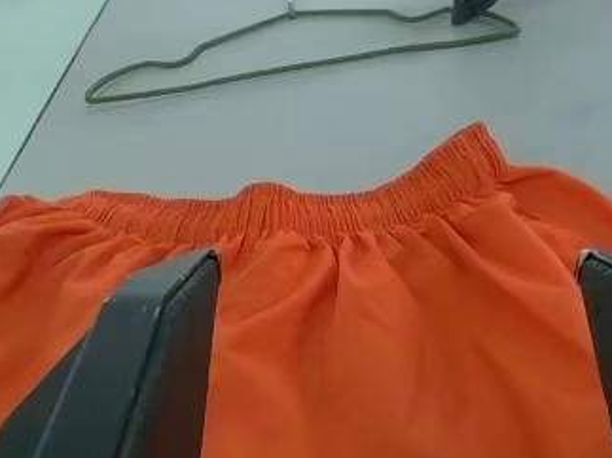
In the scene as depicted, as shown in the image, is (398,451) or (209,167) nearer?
(398,451)

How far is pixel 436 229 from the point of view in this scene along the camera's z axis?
1.033ft

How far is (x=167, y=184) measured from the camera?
40.5 centimetres

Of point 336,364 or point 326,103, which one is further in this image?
point 326,103

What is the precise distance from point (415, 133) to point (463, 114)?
0.097 feet

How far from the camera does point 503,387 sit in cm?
25.2

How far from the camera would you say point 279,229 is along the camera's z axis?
33.8 cm

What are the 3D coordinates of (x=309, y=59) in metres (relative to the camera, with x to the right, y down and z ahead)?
(0.003, -0.110, 0.485)

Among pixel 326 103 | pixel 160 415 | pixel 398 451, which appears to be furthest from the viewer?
pixel 326 103

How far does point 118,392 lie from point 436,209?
275 millimetres

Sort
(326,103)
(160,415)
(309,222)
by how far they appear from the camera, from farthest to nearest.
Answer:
1. (326,103)
2. (309,222)
3. (160,415)

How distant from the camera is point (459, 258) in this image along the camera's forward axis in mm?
297

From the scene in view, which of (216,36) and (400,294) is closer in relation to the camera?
(400,294)

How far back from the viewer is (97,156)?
439 mm

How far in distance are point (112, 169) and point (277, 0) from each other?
0.697 feet

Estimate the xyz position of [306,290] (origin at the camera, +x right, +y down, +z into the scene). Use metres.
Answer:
(0.000, 0.025, 0.297)

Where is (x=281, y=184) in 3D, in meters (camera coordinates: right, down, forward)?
(-0.011, -0.021, 0.361)

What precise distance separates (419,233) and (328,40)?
8.77 inches

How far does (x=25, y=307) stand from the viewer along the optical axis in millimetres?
328

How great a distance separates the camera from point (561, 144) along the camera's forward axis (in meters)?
0.37

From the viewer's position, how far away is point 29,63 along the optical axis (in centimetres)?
55.7

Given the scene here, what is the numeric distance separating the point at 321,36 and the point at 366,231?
22.6cm

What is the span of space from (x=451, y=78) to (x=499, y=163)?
117 mm
